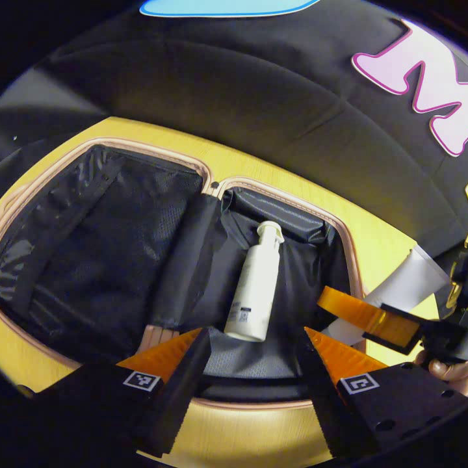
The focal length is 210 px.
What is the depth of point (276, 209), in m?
0.328
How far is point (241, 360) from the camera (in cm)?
19.2
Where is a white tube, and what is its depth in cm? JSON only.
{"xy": [249, 314], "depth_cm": 20.6}
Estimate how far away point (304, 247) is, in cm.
35.0
